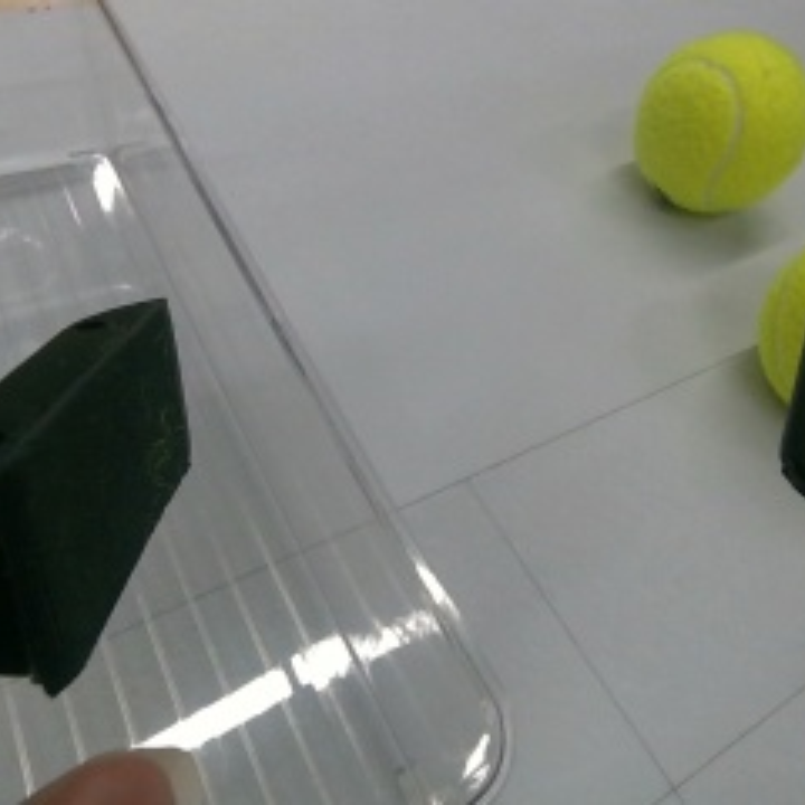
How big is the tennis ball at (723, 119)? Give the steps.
Physical span ≈ 6.3 cm
Edges: (665, 62), (784, 180)
Span in pixels = √((784 − 665)² + (180 − 62)²) = 168 px
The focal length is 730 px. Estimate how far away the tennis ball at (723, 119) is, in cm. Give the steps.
Distance = focal length × physical span / span in pixels = 730 × 6.3 / 168 = 27.4 cm
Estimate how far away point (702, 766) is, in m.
0.17
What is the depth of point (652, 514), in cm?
20.9
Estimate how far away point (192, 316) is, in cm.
23.0
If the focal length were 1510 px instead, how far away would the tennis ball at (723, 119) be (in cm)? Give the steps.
Distance = focal length × physical span / span in pixels = 1510 × 6.3 / 168 = 56.6 cm
